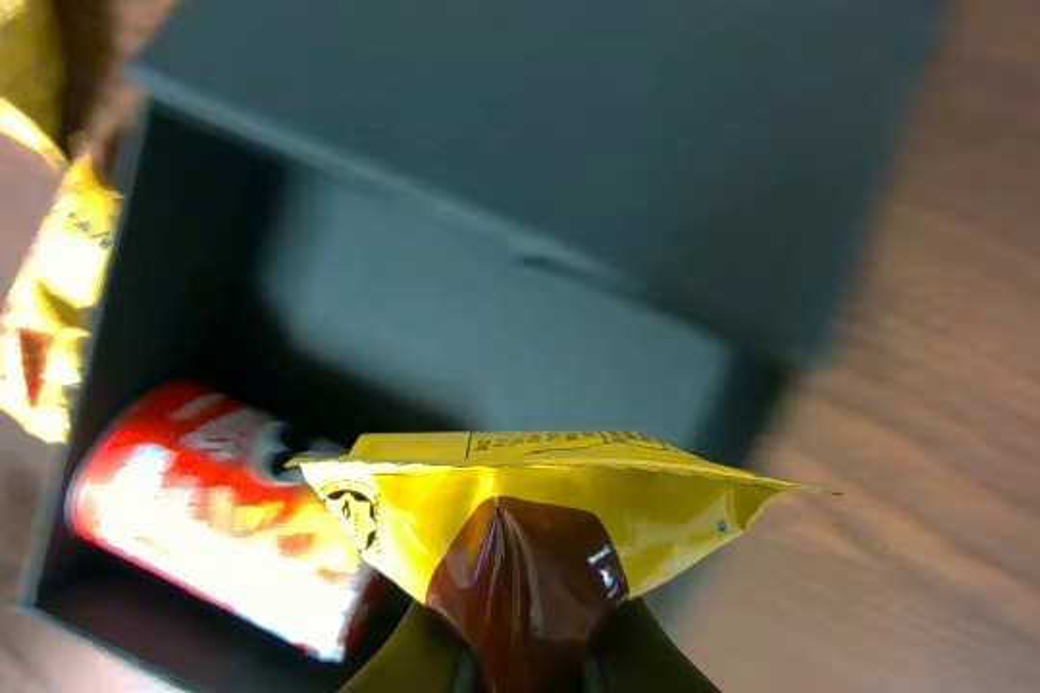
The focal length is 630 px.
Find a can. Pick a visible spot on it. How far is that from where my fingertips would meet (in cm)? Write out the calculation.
Where the fingertips would meet: at (517, 573), depth ~ 9.5 cm
Can: at (183, 499), depth ~ 21.2 cm
Forward = object depth - fingertip depth = 21.2 - 9.5 = 11.7 cm
Right of the fingertips ~ -11.4 cm
Down from the fingertips ~ 1.8 cm
Straight-line distance = sqrt(forward**2 + right**2 + down**2) = sqrt(11.7**2 + (-11.4)**2 + 1.8**2) = 16.4 cm
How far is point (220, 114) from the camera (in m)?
0.164
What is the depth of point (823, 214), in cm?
16.1
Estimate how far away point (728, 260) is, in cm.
15.7
